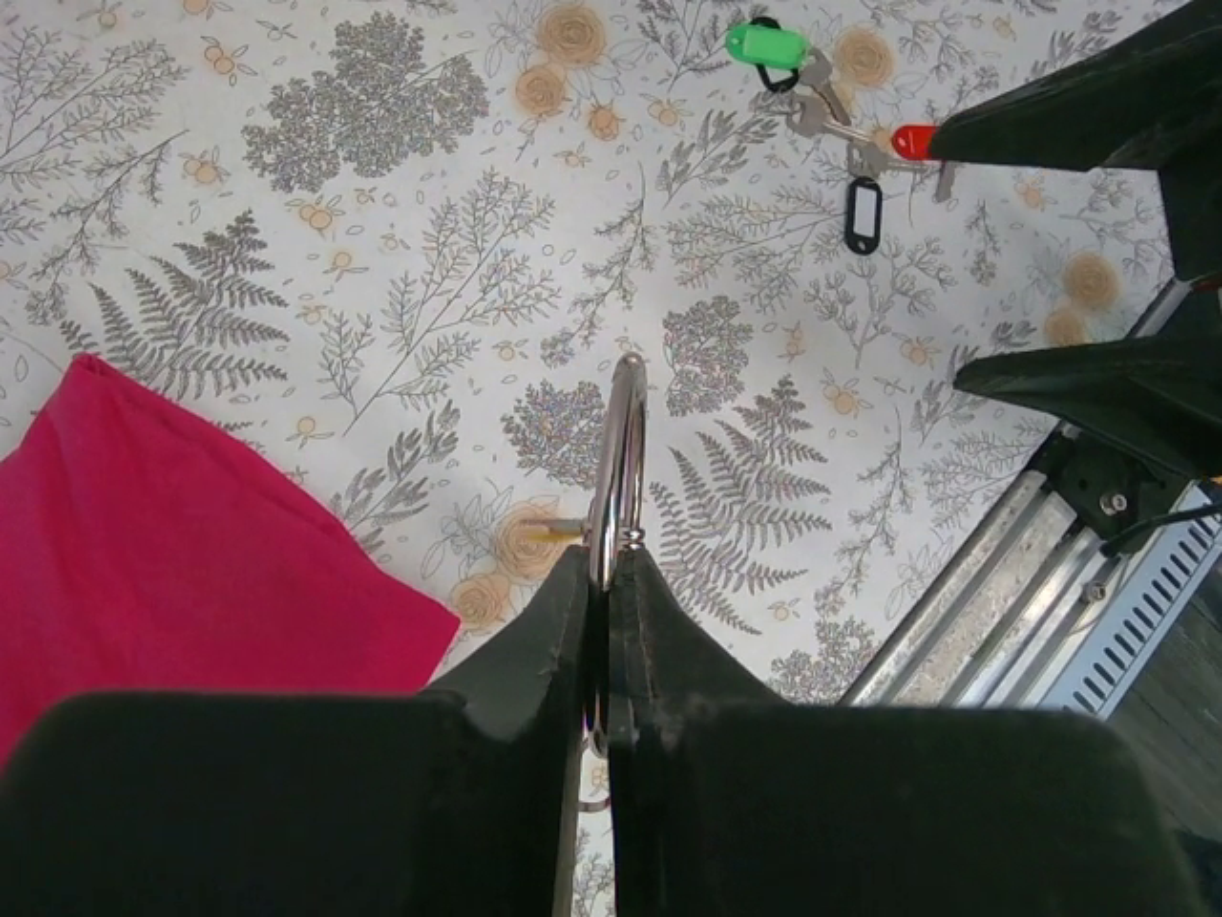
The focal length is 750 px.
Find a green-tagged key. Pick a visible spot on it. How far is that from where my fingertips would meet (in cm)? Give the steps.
Where the fingertips would meet: pixel (597, 562), depth ≈ 14.9 cm
Green-tagged key: pixel (760, 46), depth ≈ 43.6 cm
Ahead = object depth - fingertip depth = 43.6 - 14.9 = 28.7 cm
Right of the fingertips ≈ 9.0 cm
Down from the fingertips ≈ -26.9 cm
Total distance = sqrt(ahead^2 + right^2 + down^2) = sqrt(28.7^2 + 9.0^2 + (-26.9)^2) = 40.4 cm
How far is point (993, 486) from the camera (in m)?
0.438
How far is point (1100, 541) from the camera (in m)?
0.447
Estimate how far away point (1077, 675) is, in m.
0.433
